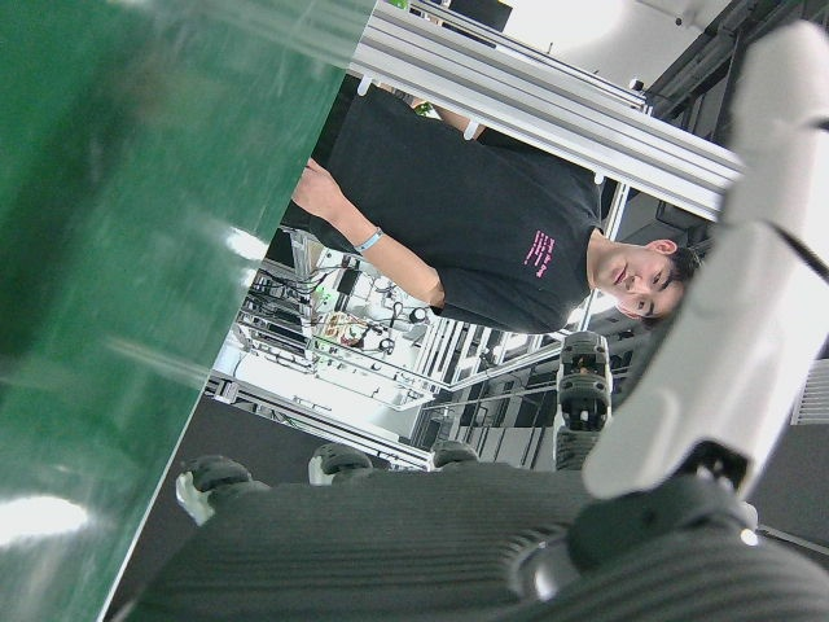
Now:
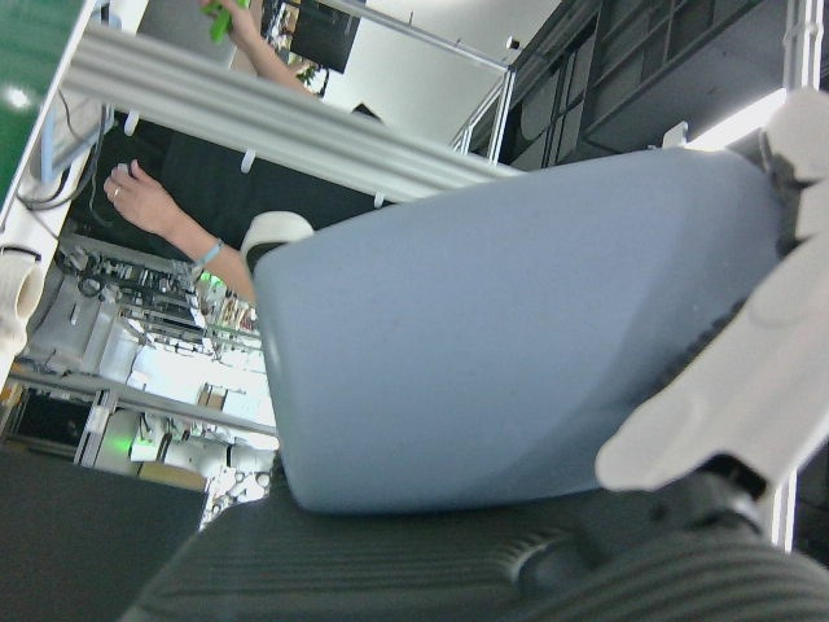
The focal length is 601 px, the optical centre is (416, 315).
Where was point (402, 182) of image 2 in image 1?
[628, 161]
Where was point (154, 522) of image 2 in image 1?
hidden
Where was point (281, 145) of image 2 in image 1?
[509, 116]
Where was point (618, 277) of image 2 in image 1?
out of view
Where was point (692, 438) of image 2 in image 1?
moved
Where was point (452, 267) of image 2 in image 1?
out of view
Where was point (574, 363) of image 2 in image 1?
out of view
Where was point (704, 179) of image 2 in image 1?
out of view
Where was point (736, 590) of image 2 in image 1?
on the gripper
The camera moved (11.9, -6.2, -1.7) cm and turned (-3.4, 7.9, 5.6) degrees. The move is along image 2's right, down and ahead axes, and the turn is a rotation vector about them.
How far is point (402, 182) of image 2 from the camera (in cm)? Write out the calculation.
Same point in image 1: (628, 161)
Lens distortion: small
Corrected for the turn = (628, 161) rotated by (3.4, -7.9, -5.6) degrees = (524, 113)
Disparity in x = 524 - 402 = 122 px
Pixels from centre = 524 - 416 = 108 px
Depth = (focal length * move right - pixels from centre * move ahead) / disparity = (601 * 11.9 - 108 * (-1.7)) / 122 = (7151.9 - (-183.6)) / 122 = 7335.5 / 122 = 60.1 cm
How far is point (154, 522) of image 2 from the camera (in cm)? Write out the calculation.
Same point in image 1: hidden, so can't triangulate
Depth by eye ≈ 60.3 cm
